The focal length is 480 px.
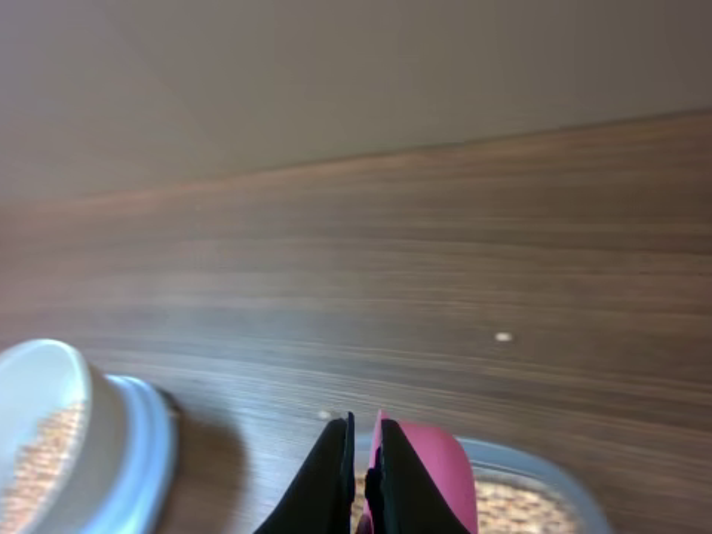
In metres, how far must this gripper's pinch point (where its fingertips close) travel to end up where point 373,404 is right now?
0.272

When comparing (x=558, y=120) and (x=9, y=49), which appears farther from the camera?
(x=9, y=49)

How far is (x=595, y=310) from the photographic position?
326 mm

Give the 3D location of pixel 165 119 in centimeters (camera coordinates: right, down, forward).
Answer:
(-20.7, -16.1, 52.5)

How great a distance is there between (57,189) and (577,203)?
2.304 feet

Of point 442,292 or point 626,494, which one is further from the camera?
point 442,292

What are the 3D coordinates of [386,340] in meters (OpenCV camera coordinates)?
(0.024, 0.058, 0.382)

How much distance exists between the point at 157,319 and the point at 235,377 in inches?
5.34

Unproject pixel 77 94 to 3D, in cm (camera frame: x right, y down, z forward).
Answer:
(-30.0, -18.7, 52.0)

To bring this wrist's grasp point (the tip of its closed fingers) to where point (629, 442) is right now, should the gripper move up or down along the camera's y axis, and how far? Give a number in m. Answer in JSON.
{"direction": "down", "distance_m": 0.069}

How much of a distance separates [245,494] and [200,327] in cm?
17.2

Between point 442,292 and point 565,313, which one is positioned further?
point 442,292

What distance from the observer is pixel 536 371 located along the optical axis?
0.321 m

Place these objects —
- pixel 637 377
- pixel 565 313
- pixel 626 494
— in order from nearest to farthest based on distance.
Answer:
1. pixel 626 494
2. pixel 637 377
3. pixel 565 313

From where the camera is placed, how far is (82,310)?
568 millimetres

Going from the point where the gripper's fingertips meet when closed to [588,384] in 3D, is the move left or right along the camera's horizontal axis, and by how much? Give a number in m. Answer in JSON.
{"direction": "right", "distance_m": 0.147}

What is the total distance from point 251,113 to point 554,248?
12.57 inches

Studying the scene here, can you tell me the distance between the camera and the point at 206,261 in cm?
52.1

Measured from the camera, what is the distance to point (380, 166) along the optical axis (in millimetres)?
485

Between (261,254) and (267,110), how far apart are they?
0.144 metres

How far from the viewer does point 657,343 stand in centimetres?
29.9

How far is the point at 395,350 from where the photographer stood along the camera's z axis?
37.3cm

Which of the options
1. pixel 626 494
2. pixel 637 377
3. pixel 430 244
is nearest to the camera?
pixel 626 494

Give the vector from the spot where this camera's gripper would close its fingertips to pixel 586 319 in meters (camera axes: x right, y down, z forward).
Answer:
(0.156, 0.001, 0.230)

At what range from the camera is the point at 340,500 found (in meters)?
0.065

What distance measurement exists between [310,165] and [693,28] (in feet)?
1.164

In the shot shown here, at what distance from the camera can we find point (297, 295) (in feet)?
1.453
